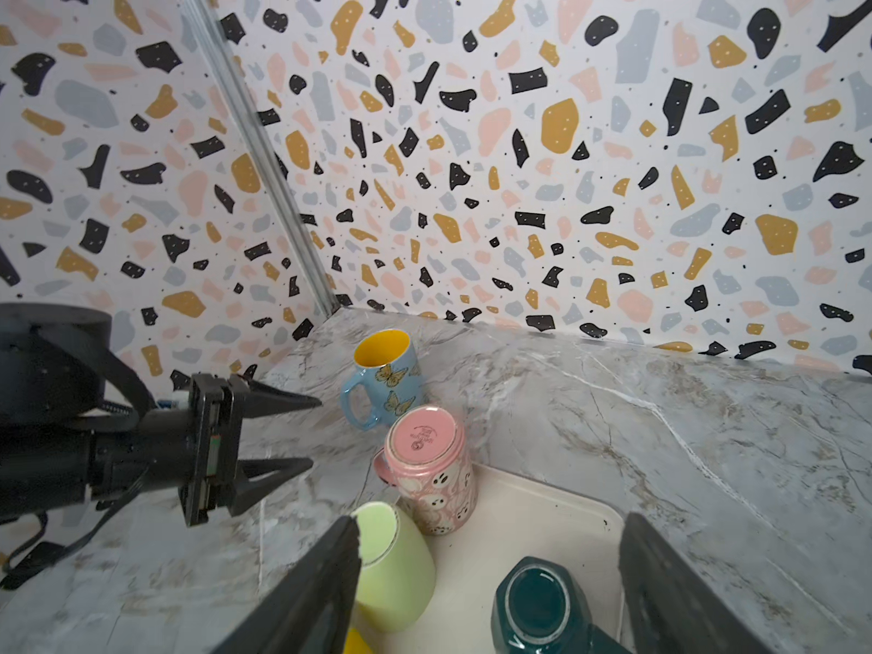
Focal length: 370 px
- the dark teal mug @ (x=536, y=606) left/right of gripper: right
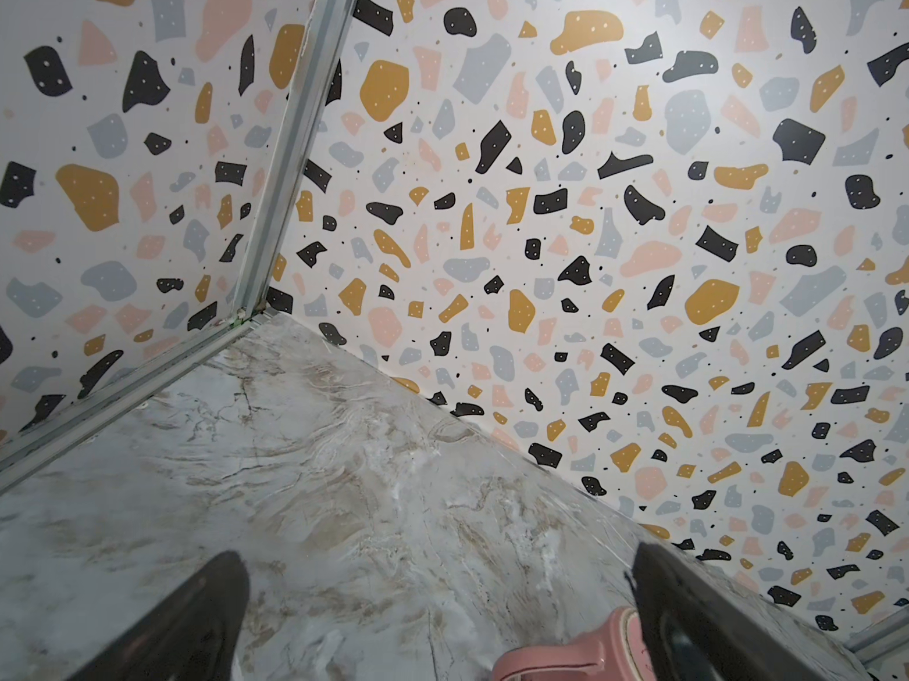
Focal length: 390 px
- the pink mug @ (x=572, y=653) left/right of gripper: right
